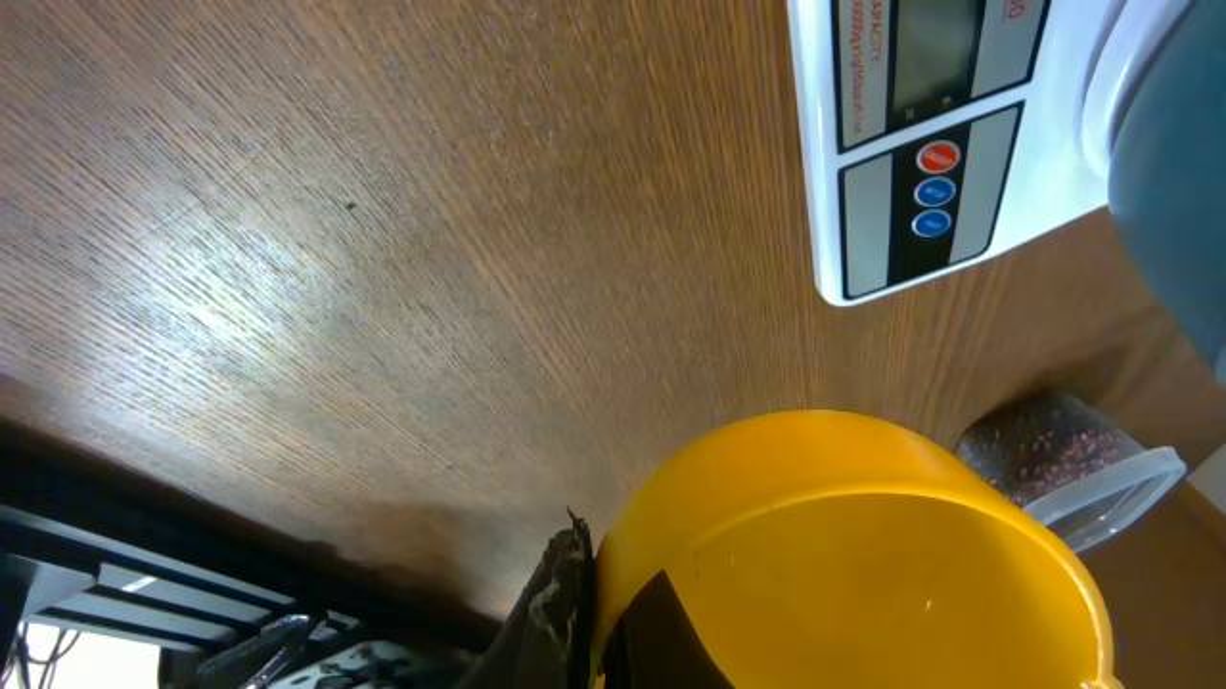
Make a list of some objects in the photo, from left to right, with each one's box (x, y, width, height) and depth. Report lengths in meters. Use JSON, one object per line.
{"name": "white digital kitchen scale", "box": [789, 0, 401, 304], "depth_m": 0.187}
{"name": "clear plastic cup", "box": [956, 390, 230, 161], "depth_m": 0.385}

